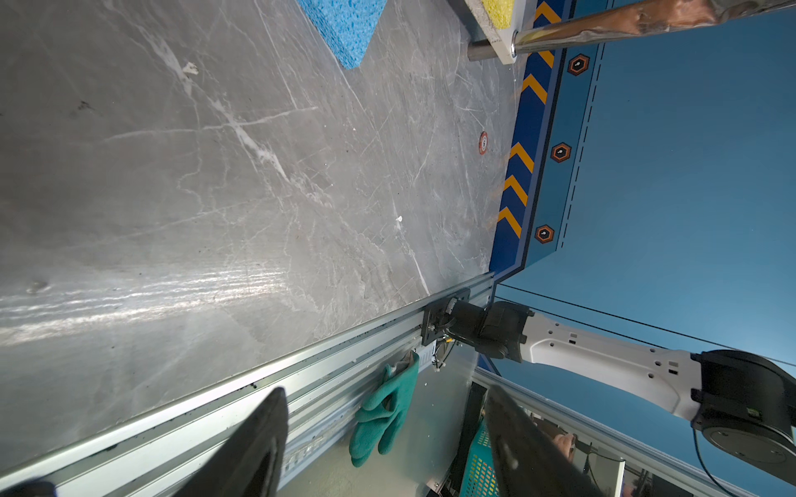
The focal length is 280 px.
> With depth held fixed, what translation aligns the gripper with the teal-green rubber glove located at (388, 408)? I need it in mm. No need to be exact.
right by 4 millimetres / down by 268 millimetres
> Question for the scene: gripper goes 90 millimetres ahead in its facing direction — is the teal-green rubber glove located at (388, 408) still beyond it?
yep
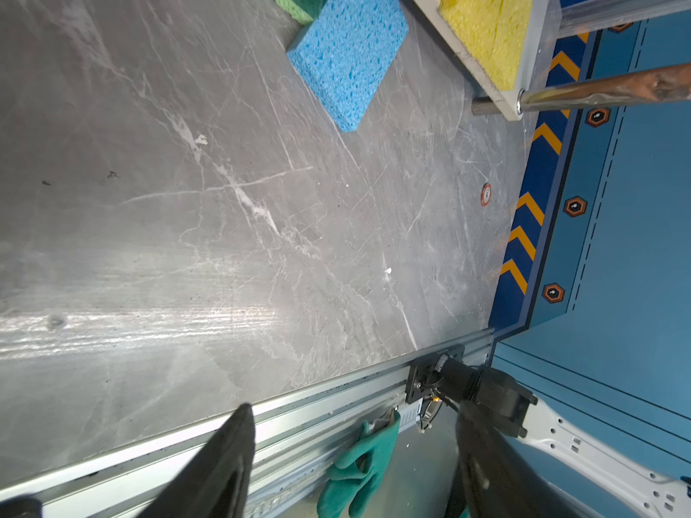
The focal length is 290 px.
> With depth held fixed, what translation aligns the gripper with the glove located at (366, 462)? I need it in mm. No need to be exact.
right by 15 millimetres / down by 301 millimetres
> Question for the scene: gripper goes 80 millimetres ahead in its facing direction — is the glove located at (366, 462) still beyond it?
yep
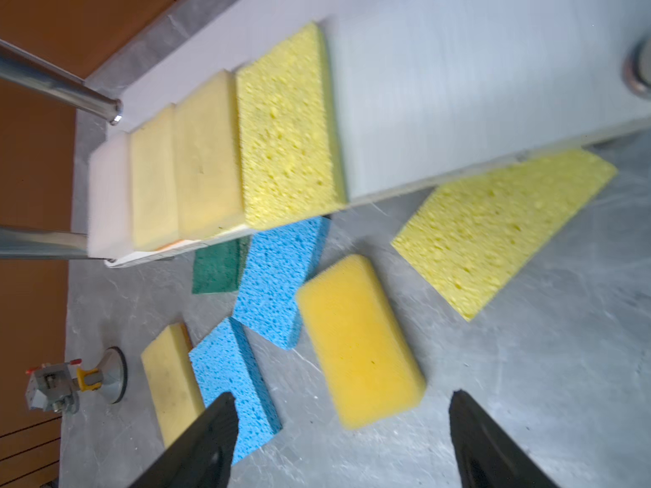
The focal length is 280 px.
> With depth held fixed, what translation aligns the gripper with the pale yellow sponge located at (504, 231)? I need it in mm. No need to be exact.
right by 108 millimetres / up by 11 millimetres
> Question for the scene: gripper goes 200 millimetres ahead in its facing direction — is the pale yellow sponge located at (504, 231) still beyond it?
nope
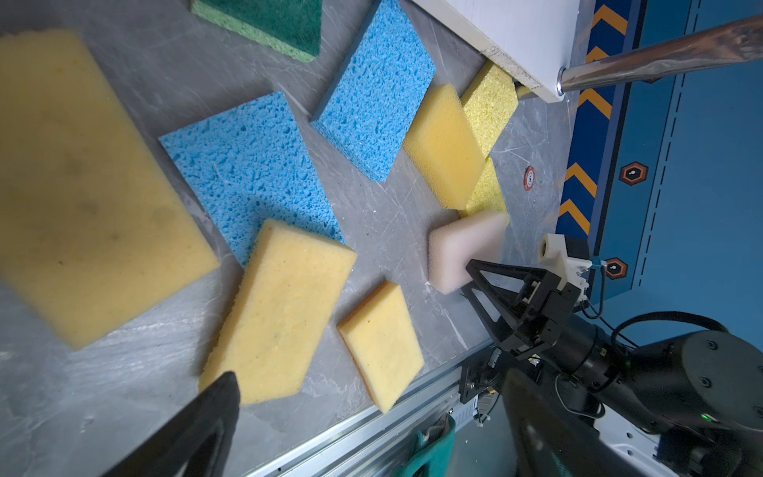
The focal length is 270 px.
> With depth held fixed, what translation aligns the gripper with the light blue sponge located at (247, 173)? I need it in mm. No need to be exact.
left by 75 millimetres / up by 45 millimetres
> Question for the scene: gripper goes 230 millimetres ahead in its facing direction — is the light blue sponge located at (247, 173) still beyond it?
nope
